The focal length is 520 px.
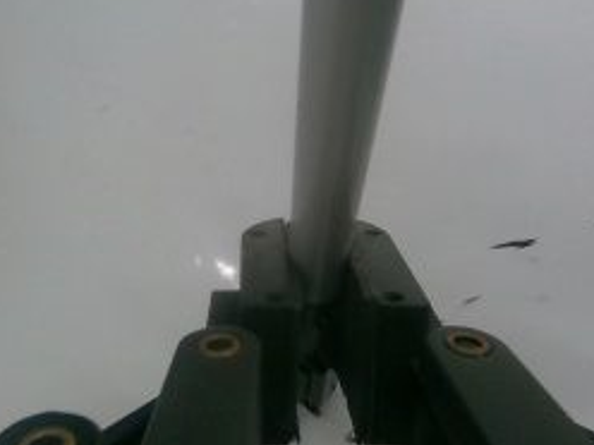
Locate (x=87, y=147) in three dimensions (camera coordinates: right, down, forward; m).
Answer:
(-0.076, -0.027, 0.185)

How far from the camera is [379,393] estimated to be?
78 millimetres

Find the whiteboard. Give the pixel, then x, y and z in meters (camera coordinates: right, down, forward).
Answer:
[34,173], at (-0.097, -0.018, 0.187)

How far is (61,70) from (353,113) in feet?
0.586

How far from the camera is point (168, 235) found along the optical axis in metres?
0.159

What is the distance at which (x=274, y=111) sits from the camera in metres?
0.168

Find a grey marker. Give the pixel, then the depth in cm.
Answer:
[346,101], 6.9 cm

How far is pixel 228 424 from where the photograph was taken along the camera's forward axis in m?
0.056

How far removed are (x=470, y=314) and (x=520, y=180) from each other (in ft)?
0.125

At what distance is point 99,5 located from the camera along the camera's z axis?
8.60 inches

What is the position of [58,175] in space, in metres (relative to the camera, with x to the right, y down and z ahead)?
(-0.086, -0.017, 0.183)

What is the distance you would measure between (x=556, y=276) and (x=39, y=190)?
166mm

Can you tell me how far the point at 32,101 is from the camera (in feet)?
0.671

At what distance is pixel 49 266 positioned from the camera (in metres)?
0.167

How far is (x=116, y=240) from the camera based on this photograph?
0.164 m

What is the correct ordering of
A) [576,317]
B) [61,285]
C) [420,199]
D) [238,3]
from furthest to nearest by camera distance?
[238,3] > [61,285] > [420,199] > [576,317]

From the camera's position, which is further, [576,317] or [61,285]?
[61,285]

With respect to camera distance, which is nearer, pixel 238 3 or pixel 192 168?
pixel 192 168

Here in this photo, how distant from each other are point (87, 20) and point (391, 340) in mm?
202
